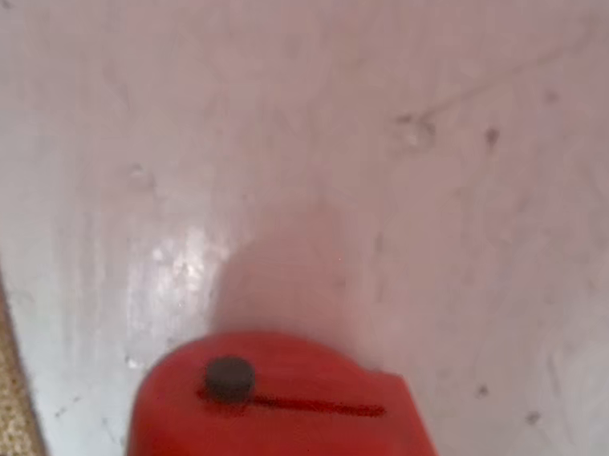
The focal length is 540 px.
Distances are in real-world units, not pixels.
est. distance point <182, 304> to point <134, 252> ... 1.1 cm
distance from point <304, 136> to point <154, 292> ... 3.3 cm
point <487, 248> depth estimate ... 7.2 cm
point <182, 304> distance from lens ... 8.1 cm
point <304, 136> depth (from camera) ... 7.1 cm
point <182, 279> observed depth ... 8.0 cm
